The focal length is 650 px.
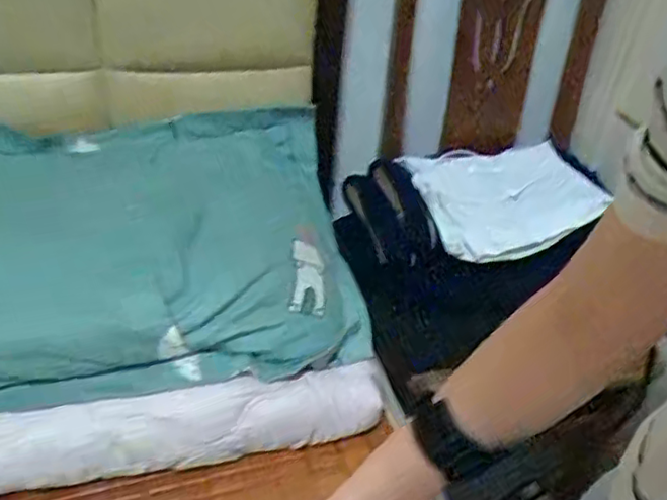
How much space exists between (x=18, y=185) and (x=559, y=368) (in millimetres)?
785

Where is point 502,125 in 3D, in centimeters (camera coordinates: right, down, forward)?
(31.3, -23.1, 120.1)

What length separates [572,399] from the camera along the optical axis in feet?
1.479

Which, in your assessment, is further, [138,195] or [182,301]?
[138,195]

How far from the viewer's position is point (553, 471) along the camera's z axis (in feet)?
1.497

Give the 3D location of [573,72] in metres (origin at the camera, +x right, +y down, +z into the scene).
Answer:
(0.439, -0.325, 1.187)

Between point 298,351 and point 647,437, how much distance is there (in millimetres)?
364

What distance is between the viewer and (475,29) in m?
1.131

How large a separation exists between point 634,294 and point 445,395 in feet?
0.486

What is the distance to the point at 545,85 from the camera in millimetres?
1214

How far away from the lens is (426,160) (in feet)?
3.648

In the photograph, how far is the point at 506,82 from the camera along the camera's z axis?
118.0 centimetres

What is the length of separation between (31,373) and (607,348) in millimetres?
539

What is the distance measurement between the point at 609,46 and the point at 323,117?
530mm

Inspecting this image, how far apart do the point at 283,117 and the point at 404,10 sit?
0.329 metres

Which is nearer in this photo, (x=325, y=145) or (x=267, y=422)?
(x=267, y=422)

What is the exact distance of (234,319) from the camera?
2.304 ft

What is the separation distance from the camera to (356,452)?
29.11 inches

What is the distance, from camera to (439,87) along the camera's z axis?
116.0 cm

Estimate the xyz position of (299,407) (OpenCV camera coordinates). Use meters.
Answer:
(-0.038, 0.174, 0.719)

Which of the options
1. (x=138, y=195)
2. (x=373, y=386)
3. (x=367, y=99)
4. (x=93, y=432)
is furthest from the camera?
(x=367, y=99)

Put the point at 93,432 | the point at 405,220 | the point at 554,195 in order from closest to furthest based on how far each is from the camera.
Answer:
the point at 93,432 < the point at 405,220 < the point at 554,195

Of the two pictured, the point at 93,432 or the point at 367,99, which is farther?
the point at 367,99
